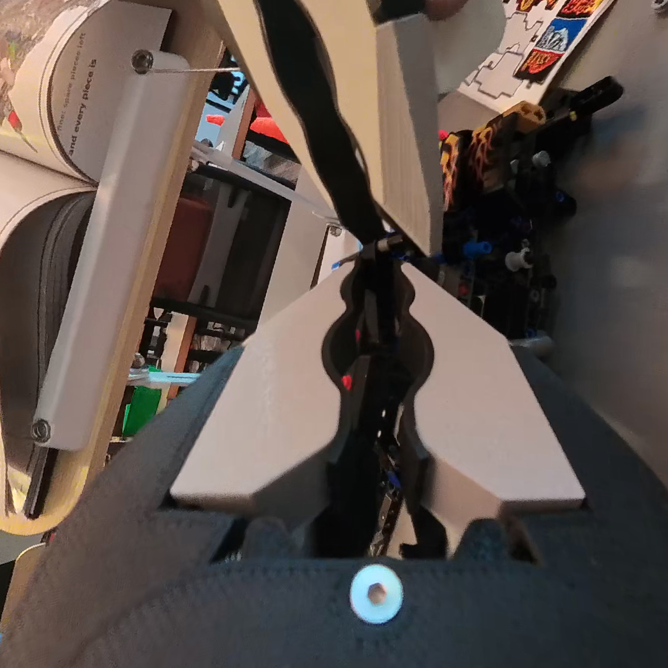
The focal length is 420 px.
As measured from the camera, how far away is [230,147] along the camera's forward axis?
63.01 inches

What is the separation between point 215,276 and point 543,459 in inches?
55.64

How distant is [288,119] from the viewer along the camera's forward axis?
0.437ft

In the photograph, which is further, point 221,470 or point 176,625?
point 221,470

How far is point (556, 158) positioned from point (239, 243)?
129.4 centimetres

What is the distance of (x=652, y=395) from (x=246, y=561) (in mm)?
143

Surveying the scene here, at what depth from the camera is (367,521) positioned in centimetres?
13.9

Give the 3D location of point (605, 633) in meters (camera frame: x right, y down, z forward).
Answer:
(0.030, 0.033, 0.045)

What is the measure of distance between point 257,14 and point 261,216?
4.298ft

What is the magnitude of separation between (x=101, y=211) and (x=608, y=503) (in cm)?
23.4

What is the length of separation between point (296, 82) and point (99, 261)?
145mm

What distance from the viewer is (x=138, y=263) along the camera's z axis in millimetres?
234

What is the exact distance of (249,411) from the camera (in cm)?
8.1

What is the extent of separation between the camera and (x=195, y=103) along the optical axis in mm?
227

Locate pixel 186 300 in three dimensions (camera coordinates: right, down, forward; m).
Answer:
(-0.470, -0.120, 1.419)

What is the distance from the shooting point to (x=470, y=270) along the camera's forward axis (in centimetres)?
14.9

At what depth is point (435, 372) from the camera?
0.09 meters

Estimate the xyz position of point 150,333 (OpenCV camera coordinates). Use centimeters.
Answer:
(-89.5, -2.2, 220.3)

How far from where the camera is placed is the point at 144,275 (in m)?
0.24
